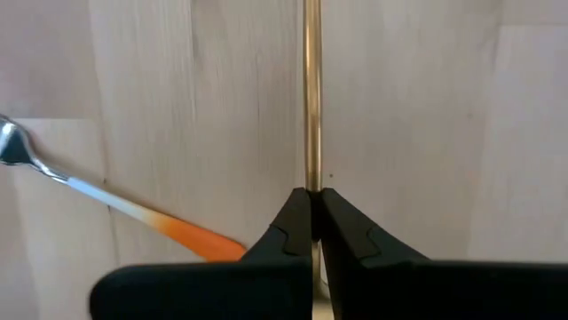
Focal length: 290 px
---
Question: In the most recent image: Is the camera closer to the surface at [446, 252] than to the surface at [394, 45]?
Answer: no

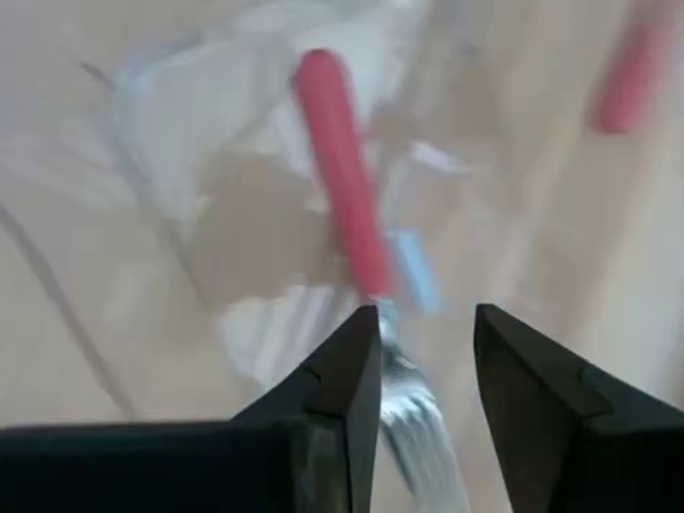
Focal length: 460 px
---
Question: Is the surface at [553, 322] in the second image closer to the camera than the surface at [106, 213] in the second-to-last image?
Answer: no

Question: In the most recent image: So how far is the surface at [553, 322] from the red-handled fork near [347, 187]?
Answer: roughly 13.0 cm

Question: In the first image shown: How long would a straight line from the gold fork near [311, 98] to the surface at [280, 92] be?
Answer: roughly 1.5 cm

